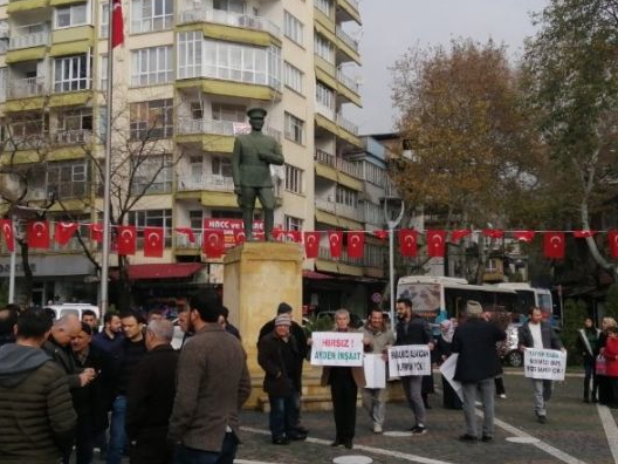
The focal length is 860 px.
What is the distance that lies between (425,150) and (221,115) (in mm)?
10710

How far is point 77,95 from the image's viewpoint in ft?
146

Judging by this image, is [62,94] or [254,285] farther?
[62,94]

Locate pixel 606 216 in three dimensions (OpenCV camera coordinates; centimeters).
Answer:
(1822, -97, 5183)

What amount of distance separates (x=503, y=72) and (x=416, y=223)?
70.0 ft

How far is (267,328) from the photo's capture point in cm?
1153

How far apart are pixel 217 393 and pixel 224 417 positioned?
0.17 meters

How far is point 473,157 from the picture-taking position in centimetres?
4364

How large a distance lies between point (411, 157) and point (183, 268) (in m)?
15.0

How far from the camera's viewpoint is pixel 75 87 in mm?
45612

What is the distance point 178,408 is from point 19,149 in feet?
116

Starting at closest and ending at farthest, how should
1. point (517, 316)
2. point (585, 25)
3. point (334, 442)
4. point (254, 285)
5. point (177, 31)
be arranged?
point (334, 442), point (254, 285), point (585, 25), point (517, 316), point (177, 31)

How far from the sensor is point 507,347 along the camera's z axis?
28.8 m

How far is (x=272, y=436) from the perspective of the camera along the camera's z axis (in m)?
11.4

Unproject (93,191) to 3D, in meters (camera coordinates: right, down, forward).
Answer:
(-10.42, -1.95, 41.70)

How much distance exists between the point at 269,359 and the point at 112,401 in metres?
2.88

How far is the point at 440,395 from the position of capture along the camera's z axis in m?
18.3

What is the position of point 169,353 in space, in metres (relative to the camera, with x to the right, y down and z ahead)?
(-0.99, 0.86, 6.13)

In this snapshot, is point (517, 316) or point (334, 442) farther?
point (517, 316)

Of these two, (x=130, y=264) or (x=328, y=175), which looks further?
(x=328, y=175)

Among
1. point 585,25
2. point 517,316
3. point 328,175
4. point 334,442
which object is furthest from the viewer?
point 328,175

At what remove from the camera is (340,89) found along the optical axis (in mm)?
55264

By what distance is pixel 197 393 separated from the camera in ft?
18.2
